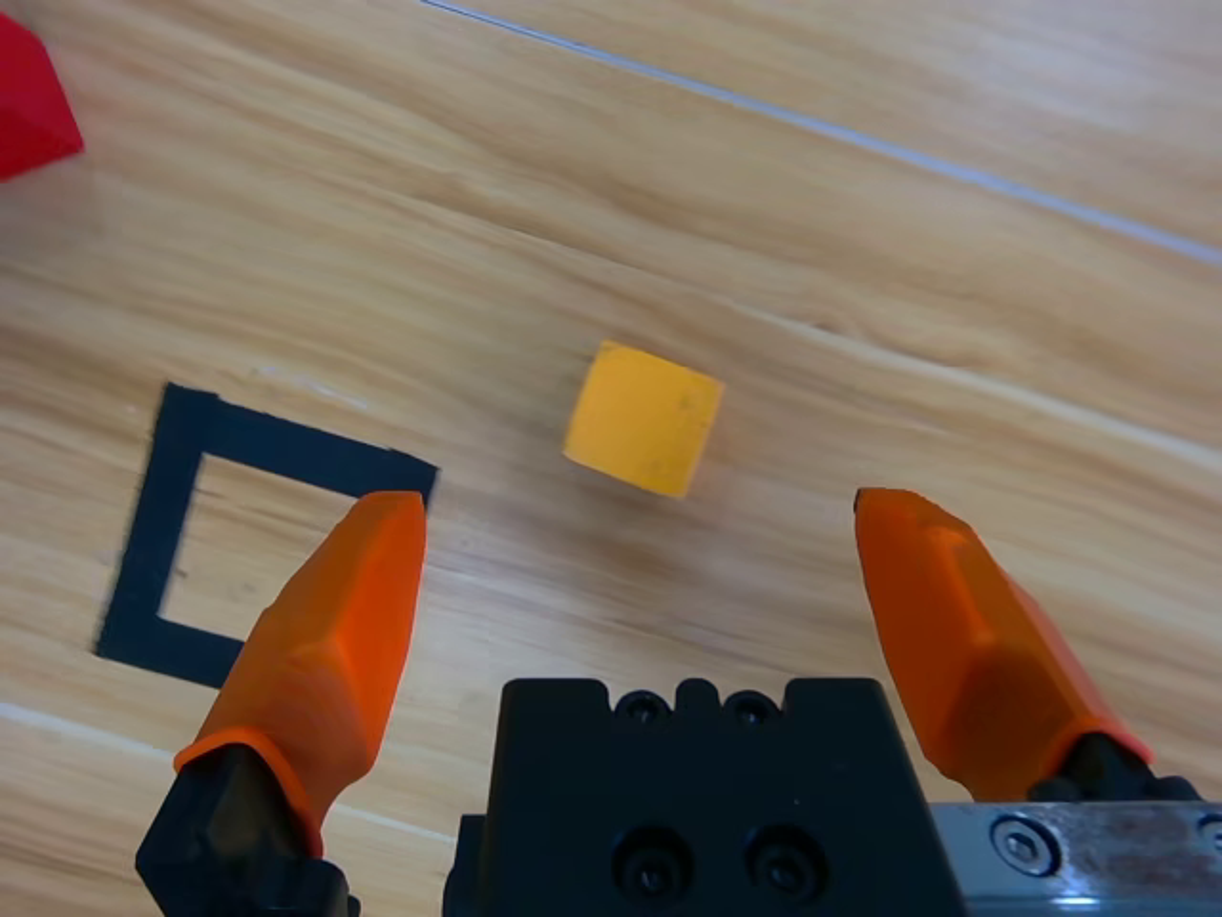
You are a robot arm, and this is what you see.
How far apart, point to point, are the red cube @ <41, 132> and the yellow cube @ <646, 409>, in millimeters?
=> approximately 221 millimeters
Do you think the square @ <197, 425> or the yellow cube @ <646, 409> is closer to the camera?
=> the yellow cube
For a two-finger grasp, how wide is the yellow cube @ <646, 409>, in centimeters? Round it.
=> approximately 4 centimeters
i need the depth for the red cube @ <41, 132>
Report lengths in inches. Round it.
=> approximately 10 inches
